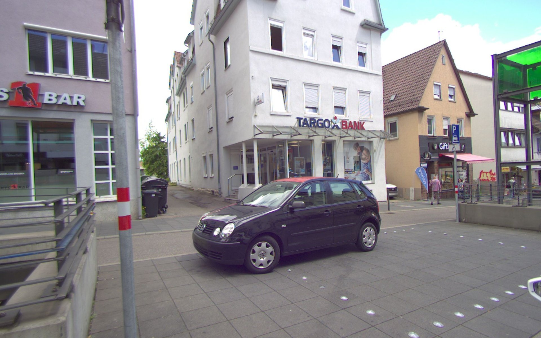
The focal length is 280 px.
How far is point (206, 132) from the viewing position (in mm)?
19167

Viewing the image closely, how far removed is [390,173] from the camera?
21.8 metres

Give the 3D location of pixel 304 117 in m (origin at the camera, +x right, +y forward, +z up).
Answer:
(1.58, 13.87, 2.55)

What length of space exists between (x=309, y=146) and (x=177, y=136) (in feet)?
69.9

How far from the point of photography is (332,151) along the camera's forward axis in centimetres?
1585

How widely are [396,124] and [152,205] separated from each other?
18005 millimetres

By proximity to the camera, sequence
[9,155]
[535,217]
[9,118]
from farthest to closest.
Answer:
[9,155], [9,118], [535,217]

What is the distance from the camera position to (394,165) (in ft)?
70.3

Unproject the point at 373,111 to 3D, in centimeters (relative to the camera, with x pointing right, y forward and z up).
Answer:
(637, 1746, 358)

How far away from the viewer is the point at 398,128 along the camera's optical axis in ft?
68.9

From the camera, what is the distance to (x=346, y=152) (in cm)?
1644

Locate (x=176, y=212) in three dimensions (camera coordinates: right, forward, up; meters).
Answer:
(-3.97, 11.43, -1.65)

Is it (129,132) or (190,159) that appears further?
(190,159)

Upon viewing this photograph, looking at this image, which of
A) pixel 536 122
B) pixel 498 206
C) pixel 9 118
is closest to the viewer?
pixel 498 206

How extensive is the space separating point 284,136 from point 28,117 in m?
10.0

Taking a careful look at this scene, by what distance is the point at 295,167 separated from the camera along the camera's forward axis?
48.6 ft

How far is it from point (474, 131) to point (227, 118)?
24.6 metres

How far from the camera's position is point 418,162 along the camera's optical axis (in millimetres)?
19825

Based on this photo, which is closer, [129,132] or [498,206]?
[498,206]

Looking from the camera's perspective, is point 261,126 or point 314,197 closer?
point 314,197

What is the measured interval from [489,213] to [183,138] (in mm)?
25059

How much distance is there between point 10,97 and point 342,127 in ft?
46.6

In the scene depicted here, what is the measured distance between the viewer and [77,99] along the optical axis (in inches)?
381
